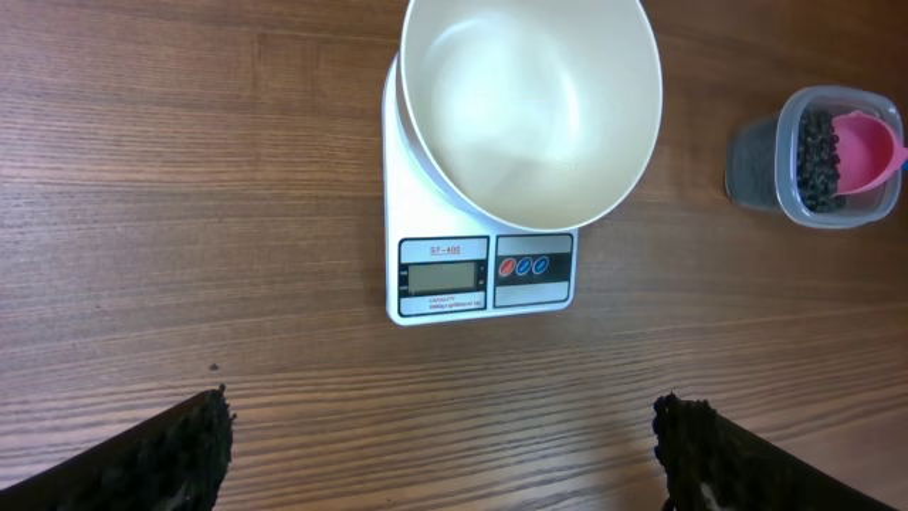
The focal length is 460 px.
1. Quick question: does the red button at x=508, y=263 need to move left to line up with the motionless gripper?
yes
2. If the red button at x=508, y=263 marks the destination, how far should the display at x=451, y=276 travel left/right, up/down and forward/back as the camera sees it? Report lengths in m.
right 0.042 m / up 0.009 m / forward 0.015 m
